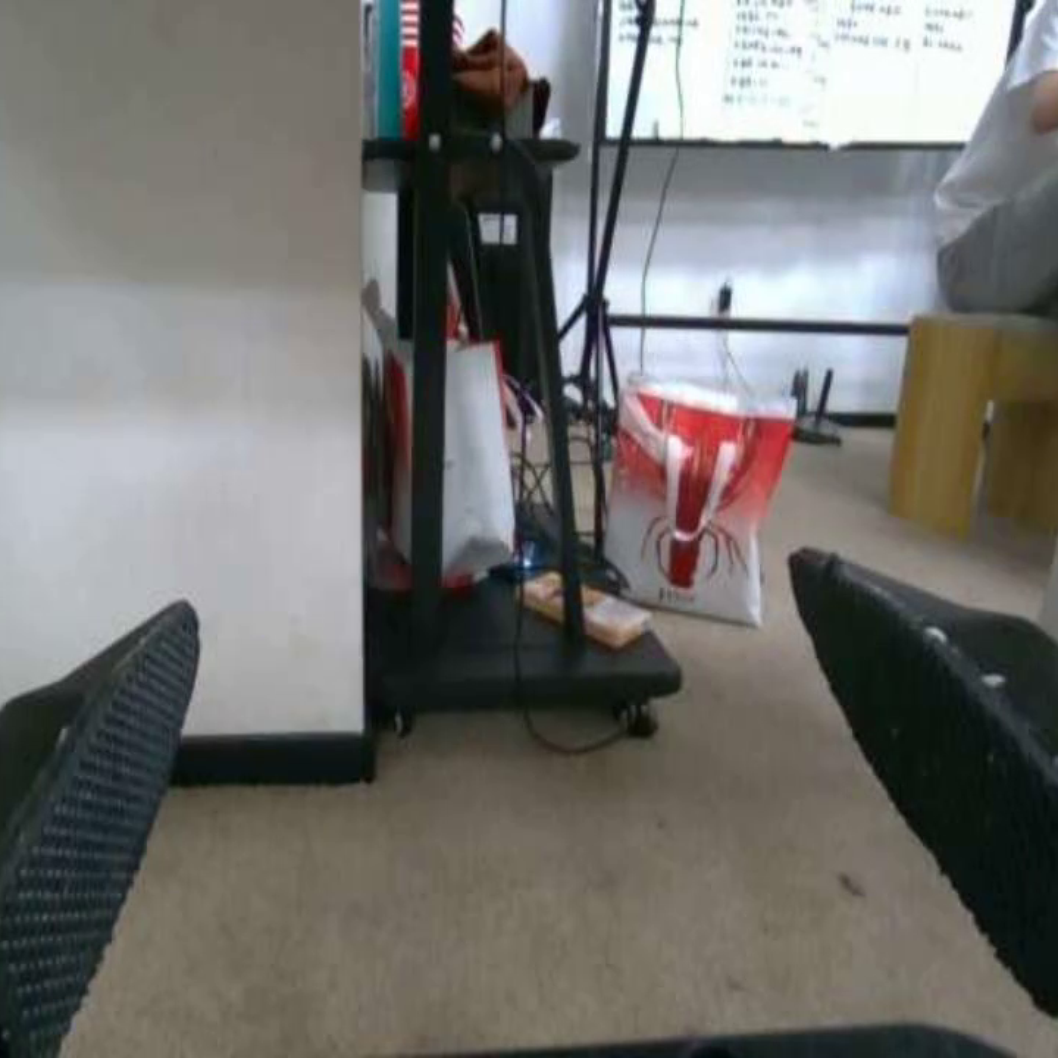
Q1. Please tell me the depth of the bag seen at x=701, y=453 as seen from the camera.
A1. About 4.1ft

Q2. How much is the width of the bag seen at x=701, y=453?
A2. About 0.9ft

